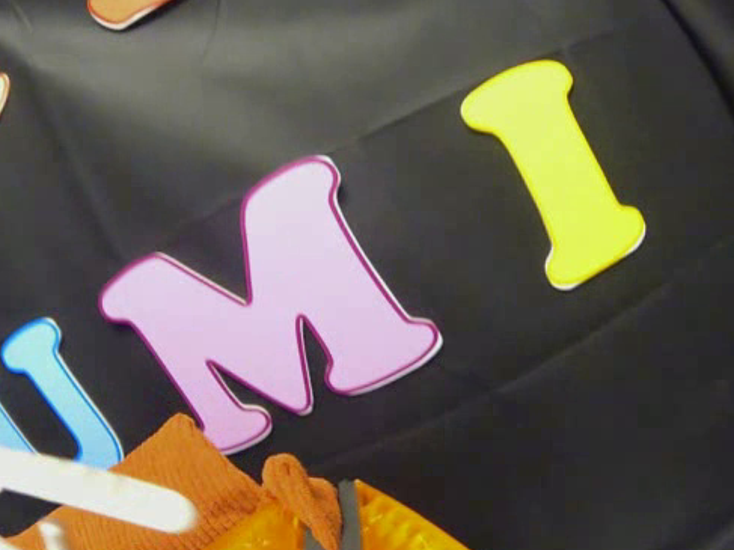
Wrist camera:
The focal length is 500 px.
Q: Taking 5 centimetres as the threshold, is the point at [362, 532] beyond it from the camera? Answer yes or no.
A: yes
